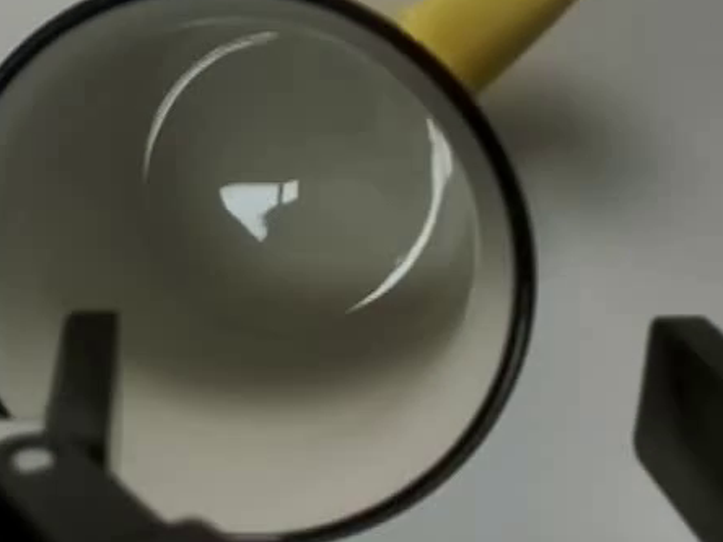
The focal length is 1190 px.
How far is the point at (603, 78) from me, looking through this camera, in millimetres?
255

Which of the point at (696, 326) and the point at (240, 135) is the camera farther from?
point at (240, 135)

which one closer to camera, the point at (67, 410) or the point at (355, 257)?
point at (67, 410)

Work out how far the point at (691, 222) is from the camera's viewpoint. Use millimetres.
262

